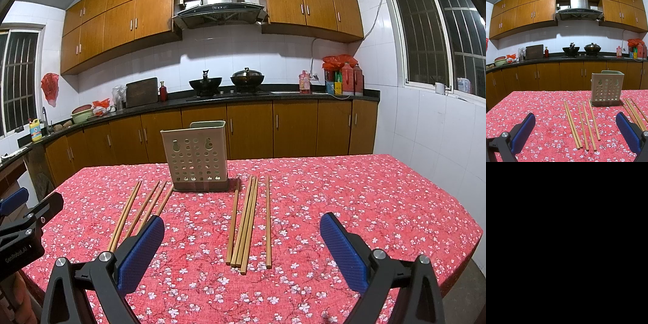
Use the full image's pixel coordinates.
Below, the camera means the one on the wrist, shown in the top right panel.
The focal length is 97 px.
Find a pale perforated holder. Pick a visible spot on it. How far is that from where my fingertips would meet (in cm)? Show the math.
Where the fingertips would meet: pixel (576, 112), depth: about 13.1 cm
Pale perforated holder: pixel (606, 90), depth: about 38.4 cm
Forward = object depth - fingertip depth = 38.4 - 13.1 = 25.3 cm
Right of the fingertips: about 12.6 cm
Down from the fingertips: about -2.2 cm
Total distance = sqrt(forward^2 + right^2 + down^2) = sqrt(25.3^2 + 12.6^2 + (-2.2)^2) = 28.3 cm
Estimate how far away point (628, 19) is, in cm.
142.0
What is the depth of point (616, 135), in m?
0.24
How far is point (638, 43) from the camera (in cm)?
166.1
